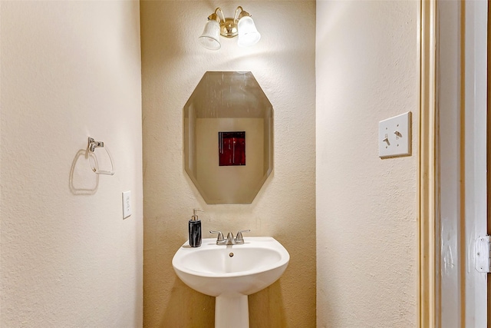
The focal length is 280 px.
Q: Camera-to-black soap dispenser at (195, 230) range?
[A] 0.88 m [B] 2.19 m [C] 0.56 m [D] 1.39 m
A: [D]
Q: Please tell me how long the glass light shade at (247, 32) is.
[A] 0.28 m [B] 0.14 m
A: [B]
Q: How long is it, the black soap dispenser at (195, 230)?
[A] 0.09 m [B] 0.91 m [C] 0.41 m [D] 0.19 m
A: [D]
